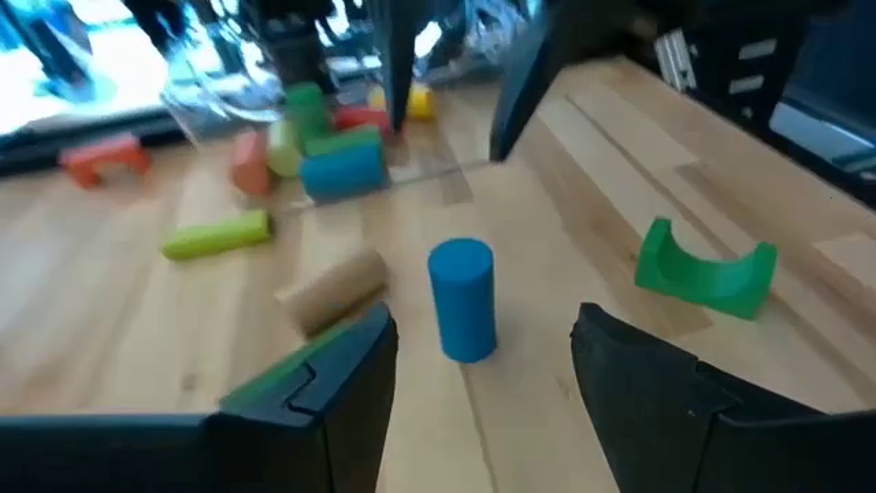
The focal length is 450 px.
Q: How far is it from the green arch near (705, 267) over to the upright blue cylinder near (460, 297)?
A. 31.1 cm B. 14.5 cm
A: B
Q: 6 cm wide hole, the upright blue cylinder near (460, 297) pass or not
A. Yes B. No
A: A
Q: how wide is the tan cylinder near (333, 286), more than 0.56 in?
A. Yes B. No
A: A
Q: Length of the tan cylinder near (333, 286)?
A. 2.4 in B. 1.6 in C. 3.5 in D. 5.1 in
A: A
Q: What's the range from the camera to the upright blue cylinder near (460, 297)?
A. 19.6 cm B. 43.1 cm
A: A
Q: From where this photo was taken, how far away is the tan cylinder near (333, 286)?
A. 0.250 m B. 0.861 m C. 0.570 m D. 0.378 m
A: A
